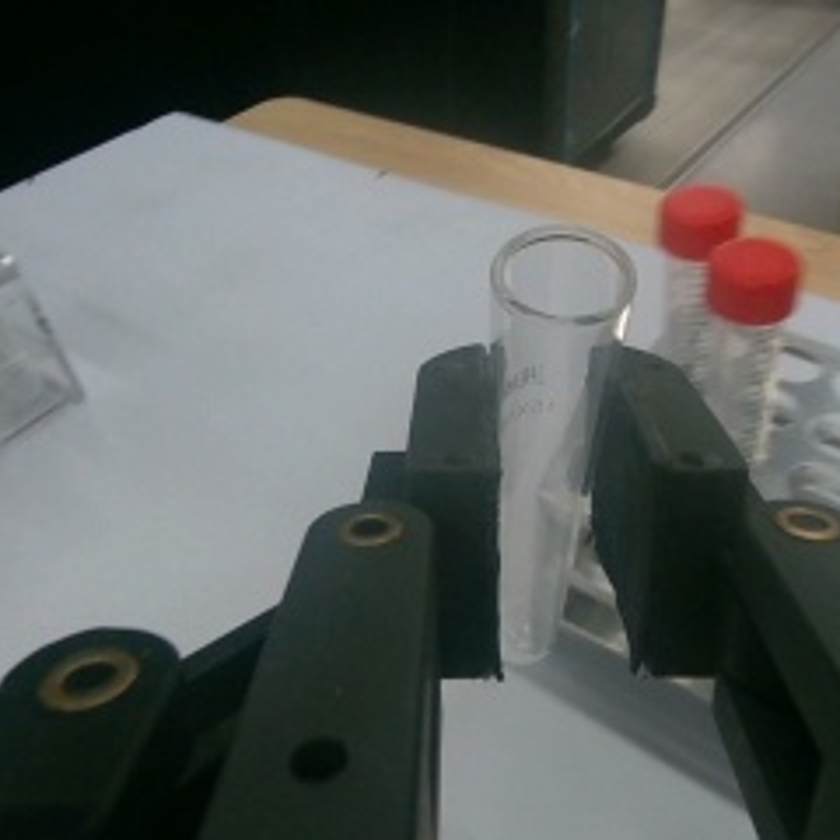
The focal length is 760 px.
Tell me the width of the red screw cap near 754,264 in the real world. roughly 2 centimeters
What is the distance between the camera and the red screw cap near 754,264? roughly 17 centimeters
